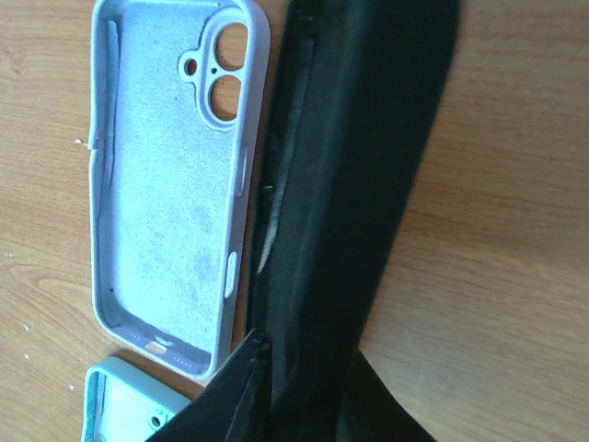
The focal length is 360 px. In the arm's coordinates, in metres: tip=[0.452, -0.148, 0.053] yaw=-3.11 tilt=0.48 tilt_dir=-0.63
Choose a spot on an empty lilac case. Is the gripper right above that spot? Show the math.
Empty lilac case: at (166, 184)
Going straight down, the gripper lands at: (342, 289)
Error right in the picture ≈ -0.074 m
Error up in the picture ≈ 0.036 m
Picture right, in the arm's axes = (cos(yaw), sin(yaw)) = (cos(-3.11), sin(-3.11)) = (-1.000, -0.032)
Picture up, in the arm's axes = (-sin(yaw), cos(yaw)) = (0.032, -1.000)
Move = error right × picture right + error up × picture up = -0.074 × (-1.000, -0.032) + 0.036 × (0.032, -1.000) = (0.075, -0.034) m
Goal = tip + move = (0.452, -0.148) + (0.075, -0.034) = (0.527, -0.182) m
Length of the move = √(0.075² + (-0.034)²) = 0.082 m
Lined up (within 0.02 m)? 0.082 ≥ 0.02, so no
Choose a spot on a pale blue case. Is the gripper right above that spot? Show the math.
Pale blue case: at (120, 405)
Going straight down, the gripper lands at: (342, 289)
Error right in the picture ≈ -0.126 m
Error up in the picture ≈ -0.087 m
Picture right, in the arm's axes = (cos(yaw), sin(yaw)) = (cos(-3.11), sin(-3.11)) = (-1.000, -0.032)
Picture up, in the arm's axes = (-sin(yaw), cos(yaw)) = (0.032, -1.000)
Move = error right × picture right + error up × picture up = -0.126 × (-1.000, -0.032) + (-0.087) × (0.032, -1.000) = (0.123, 0.091) m
Goal = tip + move = (0.452, -0.148) + (0.123, 0.091) = (0.575, -0.057) m
Length of the move = √(0.123² + 0.091²) = 0.153 m
Lined up (within 0.02 m)? 0.153 ≥ 0.02, so no
